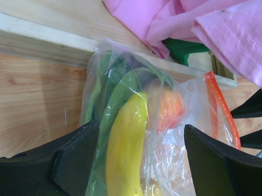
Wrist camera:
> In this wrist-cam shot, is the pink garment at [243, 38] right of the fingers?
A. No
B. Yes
B
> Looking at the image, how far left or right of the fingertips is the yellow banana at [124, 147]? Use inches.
Left 0.6 inches.
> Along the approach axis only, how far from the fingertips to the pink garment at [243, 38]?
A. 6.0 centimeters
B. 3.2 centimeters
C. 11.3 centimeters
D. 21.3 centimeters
B
